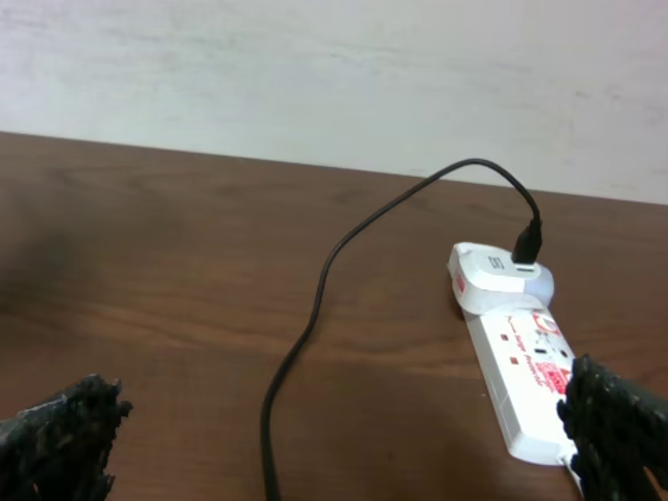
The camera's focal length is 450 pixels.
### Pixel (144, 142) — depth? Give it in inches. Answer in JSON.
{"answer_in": 23.1}

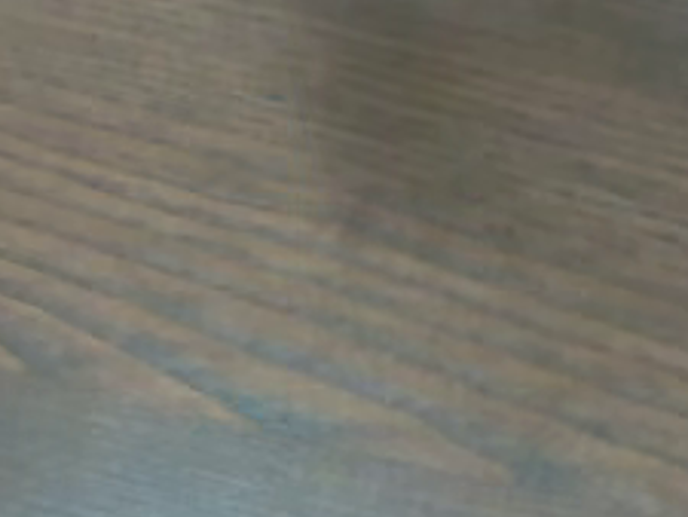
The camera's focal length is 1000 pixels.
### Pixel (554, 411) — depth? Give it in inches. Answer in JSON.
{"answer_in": 12.8}

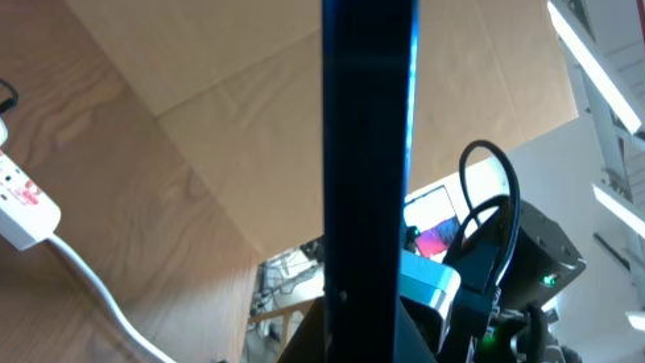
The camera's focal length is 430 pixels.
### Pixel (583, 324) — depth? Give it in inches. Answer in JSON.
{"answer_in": 170.8}

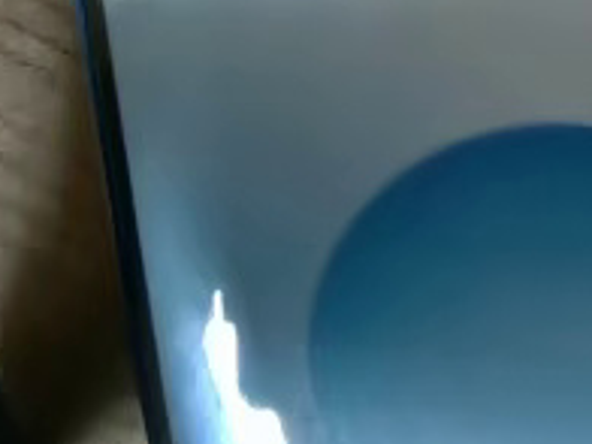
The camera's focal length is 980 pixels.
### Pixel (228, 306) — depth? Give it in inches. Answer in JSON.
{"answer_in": 3.8}

